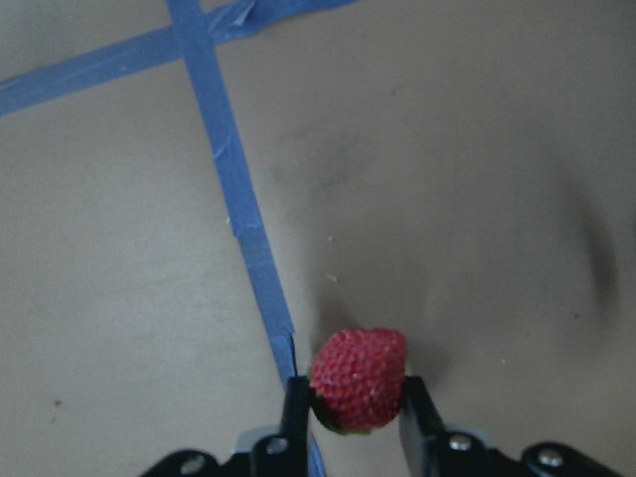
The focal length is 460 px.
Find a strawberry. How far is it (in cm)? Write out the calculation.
Pixel: (356, 380)
Endpoints: (357, 328), (357, 432)
Size in pixels = 432 - 328 = 104 px
Real size ~ 3.1 cm
Depth = focal length * real size / size in pixels = 460 * 3.1 / 104 = 13.7 cm
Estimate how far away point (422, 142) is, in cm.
14.4
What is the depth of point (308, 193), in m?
0.151
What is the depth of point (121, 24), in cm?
14.2
